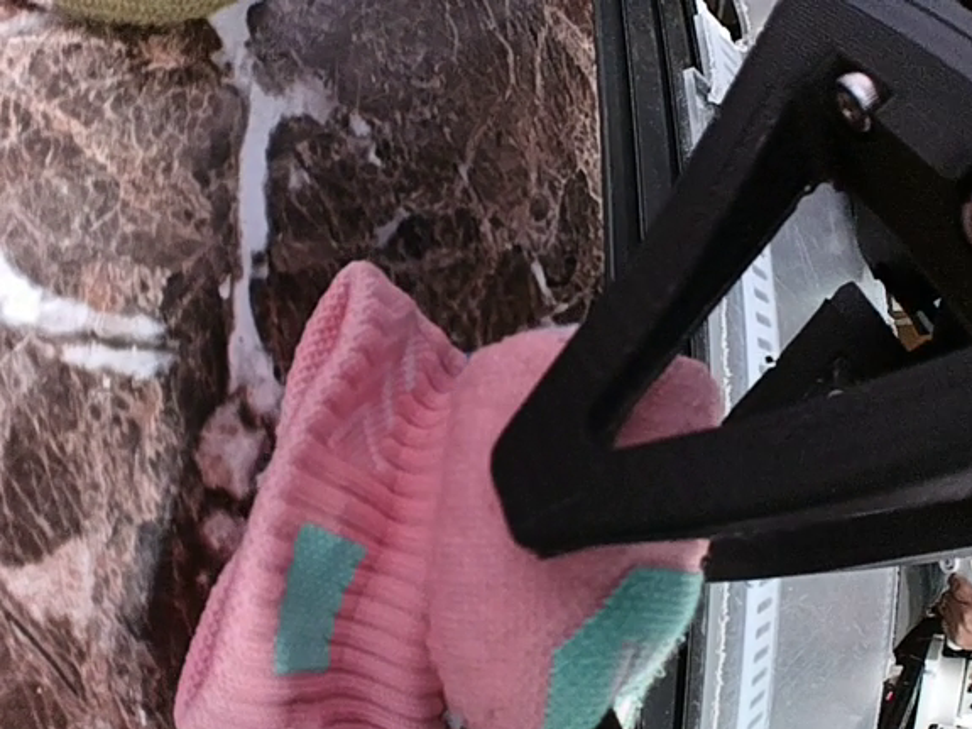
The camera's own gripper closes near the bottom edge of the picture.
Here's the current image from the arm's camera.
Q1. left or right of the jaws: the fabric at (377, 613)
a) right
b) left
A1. b)

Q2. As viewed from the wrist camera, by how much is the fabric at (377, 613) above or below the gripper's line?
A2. 2.0 cm up

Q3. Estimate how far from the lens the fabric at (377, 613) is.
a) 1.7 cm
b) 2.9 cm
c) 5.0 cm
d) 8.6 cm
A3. d)

